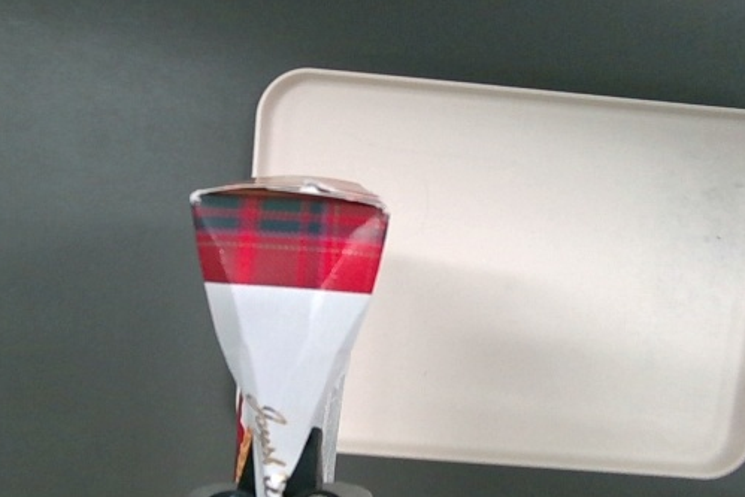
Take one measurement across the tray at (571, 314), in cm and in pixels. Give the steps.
Physical size ~ 27.1 cm
Opposite edges: (497, 462), (533, 89)
Size in pixels = sqrt((533 - 497)**2 + (462 - 89)**2) = 375 px
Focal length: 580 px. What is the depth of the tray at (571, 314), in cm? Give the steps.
Distance from the camera = focal length * physical size / size in pixels = 580 * 27.1 / 375 = 41.9 cm
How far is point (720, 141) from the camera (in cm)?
40.8
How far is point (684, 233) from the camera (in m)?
0.41
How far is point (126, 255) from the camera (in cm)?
41.1
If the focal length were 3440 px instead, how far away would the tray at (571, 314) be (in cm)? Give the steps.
Distance from the camera = focal length * physical size / size in pixels = 3440 * 27.1 / 375 = 248.6 cm
